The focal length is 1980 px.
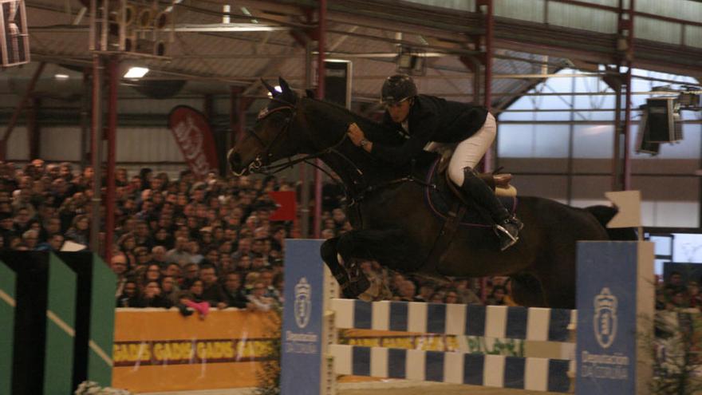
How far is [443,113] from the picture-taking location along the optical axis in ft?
36.4

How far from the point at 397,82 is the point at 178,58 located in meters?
22.1

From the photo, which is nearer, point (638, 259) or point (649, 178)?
point (638, 259)

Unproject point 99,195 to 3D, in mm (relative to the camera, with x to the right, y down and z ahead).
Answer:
(-2317, -22, 18266)

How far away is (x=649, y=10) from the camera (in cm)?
3506

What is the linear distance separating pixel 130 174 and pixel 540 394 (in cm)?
3225

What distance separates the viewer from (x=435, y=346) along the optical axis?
2091 centimetres

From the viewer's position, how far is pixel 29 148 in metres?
47.1

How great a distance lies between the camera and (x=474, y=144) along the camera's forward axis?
11.4 metres

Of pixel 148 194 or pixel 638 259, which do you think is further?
pixel 148 194

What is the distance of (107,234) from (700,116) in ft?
101

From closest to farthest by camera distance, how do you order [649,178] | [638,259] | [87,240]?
[638,259] → [87,240] → [649,178]

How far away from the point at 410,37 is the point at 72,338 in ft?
77.7

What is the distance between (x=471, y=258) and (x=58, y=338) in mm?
2462

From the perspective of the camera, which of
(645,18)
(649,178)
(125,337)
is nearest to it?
(125,337)

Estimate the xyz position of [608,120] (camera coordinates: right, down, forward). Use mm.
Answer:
(6333, -1905, 48844)

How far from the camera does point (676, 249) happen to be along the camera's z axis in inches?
1254

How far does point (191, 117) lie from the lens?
129 ft

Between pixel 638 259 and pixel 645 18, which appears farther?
pixel 645 18

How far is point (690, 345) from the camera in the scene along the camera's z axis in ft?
31.5

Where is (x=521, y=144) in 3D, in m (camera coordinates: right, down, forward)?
(4.33, -1.36, 50.44)

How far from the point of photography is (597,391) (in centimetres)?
946

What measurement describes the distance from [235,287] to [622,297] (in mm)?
9112
